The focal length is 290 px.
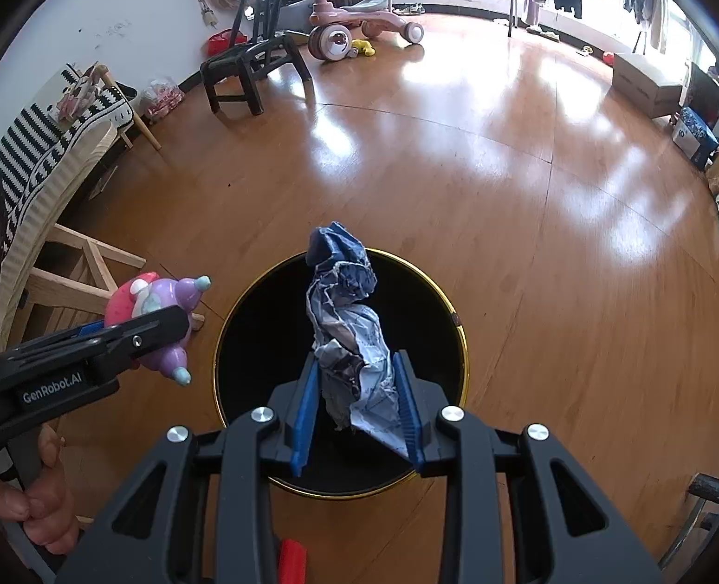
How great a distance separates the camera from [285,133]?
85.2 cm

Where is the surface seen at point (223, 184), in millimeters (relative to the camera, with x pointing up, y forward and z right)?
(340, 786, -432)

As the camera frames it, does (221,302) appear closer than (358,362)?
No

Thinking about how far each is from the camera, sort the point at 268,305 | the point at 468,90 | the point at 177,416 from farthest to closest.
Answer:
the point at 468,90 > the point at 177,416 > the point at 268,305

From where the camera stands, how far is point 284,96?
39.71 inches

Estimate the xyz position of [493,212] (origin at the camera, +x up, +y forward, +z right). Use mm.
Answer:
(185, 593, 311)

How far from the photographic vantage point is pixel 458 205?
61.2cm

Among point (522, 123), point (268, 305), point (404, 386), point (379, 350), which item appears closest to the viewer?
point (404, 386)

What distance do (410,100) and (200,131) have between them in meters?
0.95

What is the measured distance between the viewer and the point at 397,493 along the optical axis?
394mm

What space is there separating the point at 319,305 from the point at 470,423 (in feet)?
0.26

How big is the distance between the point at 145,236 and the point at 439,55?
5.191 ft

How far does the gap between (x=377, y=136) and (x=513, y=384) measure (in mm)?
744

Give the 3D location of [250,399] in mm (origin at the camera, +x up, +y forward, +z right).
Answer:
(-123, 293, -125)

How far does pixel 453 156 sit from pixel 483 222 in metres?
0.24

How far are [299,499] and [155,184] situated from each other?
122.4 centimetres

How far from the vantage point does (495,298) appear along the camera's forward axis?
1.676 feet

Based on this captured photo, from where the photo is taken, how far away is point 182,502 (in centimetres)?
4.2

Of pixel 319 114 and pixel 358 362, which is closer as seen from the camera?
pixel 358 362

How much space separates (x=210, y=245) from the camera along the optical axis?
68.1 cm

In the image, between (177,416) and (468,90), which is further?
(468,90)

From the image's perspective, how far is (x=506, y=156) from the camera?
26.24 inches

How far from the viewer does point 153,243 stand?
741mm
